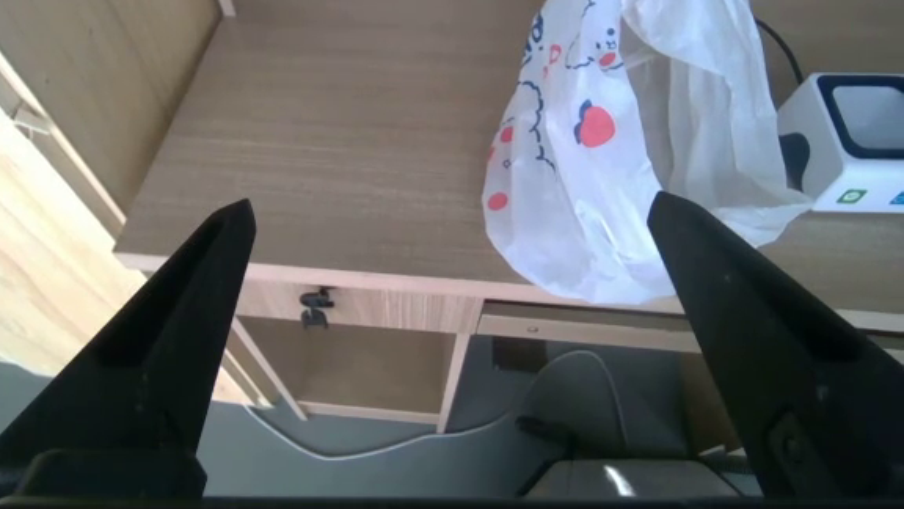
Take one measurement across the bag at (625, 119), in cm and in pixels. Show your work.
Physical size ≈ 24.6 cm
Opposite edges: (490, 160), (765, 78)
Size in pixels = sqrt((765 - 490)^2 + (160 - 78)^2) = 287 px
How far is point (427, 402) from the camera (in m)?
0.97
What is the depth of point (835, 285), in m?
0.43
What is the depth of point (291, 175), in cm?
48.6
